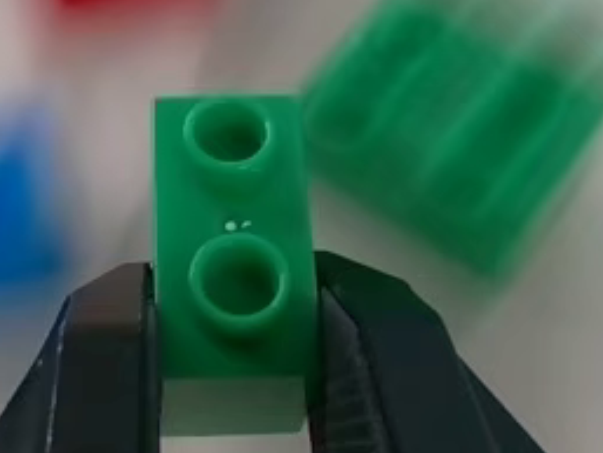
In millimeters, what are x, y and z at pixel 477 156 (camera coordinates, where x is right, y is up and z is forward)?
(24, 10, 132)

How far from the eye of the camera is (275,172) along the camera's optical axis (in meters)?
0.10

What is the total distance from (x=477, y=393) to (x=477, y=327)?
0.06m

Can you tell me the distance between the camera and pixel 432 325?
0.08 metres

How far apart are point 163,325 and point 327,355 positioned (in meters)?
0.02

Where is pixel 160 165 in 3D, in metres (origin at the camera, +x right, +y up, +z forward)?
(-0.015, 0.007, 0.098)

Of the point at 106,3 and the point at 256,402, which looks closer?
the point at 256,402

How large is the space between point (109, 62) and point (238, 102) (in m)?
0.07

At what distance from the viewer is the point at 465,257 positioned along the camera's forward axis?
0.13 meters

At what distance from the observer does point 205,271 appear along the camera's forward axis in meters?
0.09

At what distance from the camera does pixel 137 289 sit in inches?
3.47

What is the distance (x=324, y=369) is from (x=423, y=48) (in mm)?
68

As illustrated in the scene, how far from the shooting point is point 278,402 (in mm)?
91

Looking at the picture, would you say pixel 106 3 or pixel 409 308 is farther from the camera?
pixel 106 3

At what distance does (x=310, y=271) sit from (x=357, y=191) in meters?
0.05

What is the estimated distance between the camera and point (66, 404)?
0.228 feet

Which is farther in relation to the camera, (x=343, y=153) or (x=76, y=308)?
(x=343, y=153)

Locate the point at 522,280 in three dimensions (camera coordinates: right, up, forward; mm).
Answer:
(30, -7, 134)

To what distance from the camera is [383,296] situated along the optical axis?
8.6 centimetres

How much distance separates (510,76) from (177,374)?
0.07 metres

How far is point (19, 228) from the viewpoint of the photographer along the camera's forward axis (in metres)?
0.13
